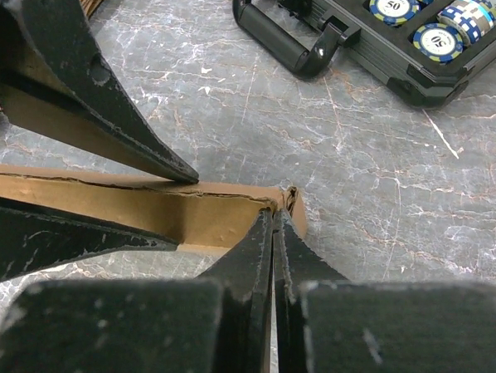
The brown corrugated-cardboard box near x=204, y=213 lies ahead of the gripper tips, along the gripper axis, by 0.006 meters.
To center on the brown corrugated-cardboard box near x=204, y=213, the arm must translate left.
